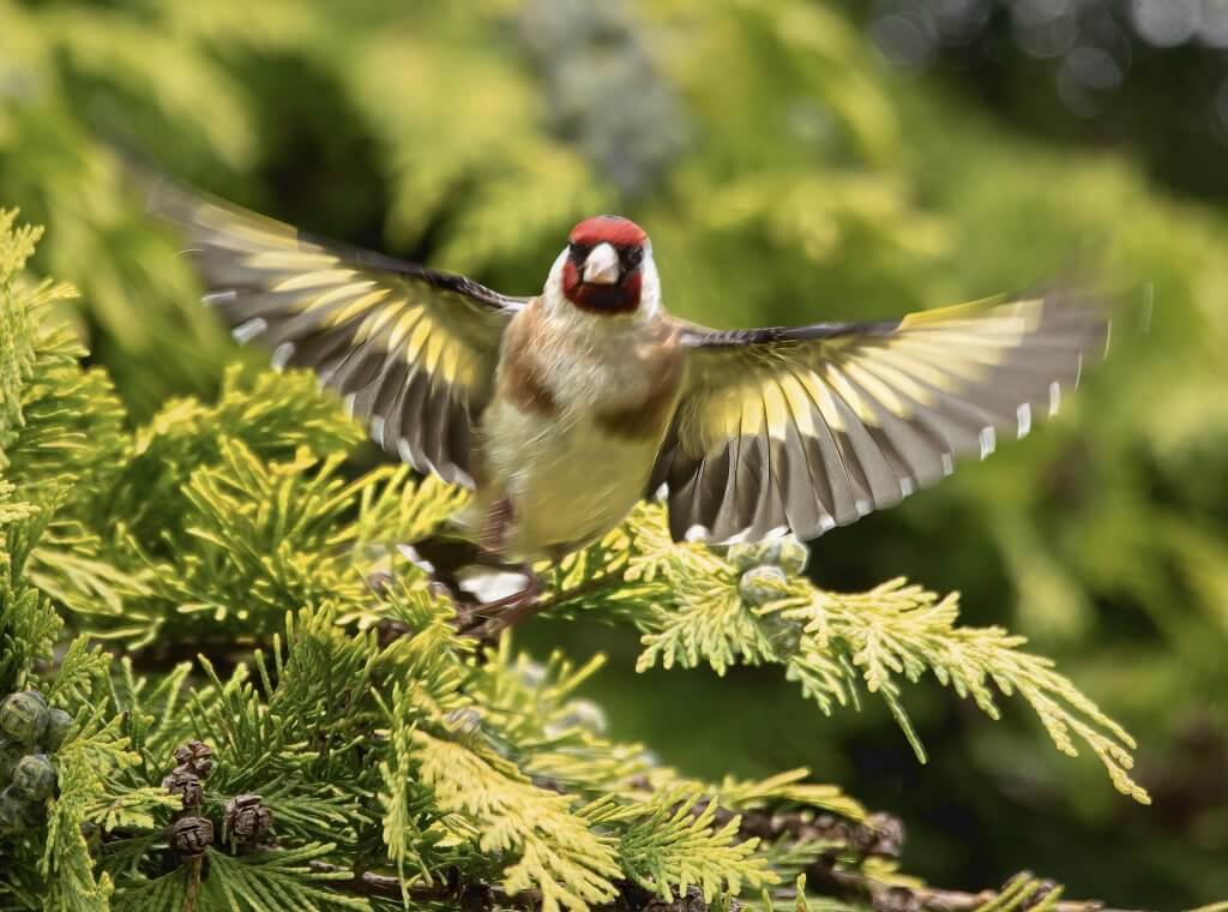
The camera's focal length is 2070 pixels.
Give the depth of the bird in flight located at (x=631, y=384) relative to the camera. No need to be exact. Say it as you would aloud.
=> Four hundred seventy-nine millimetres.
